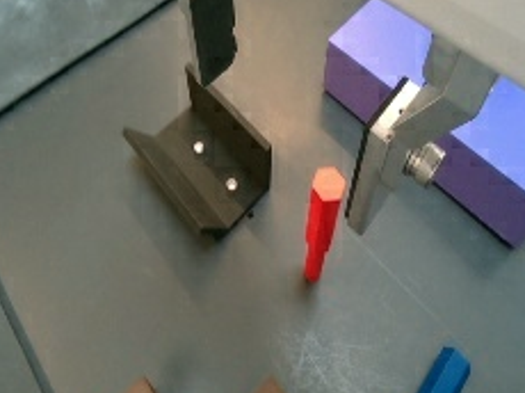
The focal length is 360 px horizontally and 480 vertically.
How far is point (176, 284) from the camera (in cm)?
31.5
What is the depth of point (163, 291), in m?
0.313
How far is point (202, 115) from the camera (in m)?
0.388
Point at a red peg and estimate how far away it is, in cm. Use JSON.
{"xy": [329, 186], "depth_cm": 23.7}
